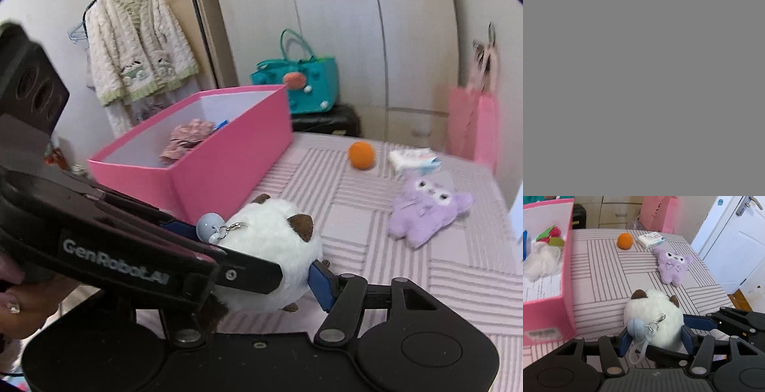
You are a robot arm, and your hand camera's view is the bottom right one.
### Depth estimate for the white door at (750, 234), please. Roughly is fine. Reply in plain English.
In camera coordinates, the white door at (750, 234) has a depth of 0.69 m.

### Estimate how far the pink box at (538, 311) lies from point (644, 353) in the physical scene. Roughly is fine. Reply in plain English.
The distance from point (644, 353) to the pink box at (538, 311) is 0.11 m.

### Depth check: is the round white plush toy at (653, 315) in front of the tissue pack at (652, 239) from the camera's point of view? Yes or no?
Yes

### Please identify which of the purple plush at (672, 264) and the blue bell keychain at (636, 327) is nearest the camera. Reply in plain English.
Looking at the purple plush at (672, 264) and the blue bell keychain at (636, 327), the camera sits closer to the blue bell keychain.

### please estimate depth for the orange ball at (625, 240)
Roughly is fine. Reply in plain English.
Along the camera's viewing axis, the orange ball at (625, 240) is 0.33 m out.

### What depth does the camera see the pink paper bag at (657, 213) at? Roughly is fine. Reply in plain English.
The range from the camera to the pink paper bag at (657, 213) is 0.76 m.

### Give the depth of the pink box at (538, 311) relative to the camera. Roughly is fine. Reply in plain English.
The distance between the lens and the pink box at (538, 311) is 0.11 m.

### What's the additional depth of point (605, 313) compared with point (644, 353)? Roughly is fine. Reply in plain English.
Along the optical axis, point (605, 313) is offset behind point (644, 353) by 0.10 m.

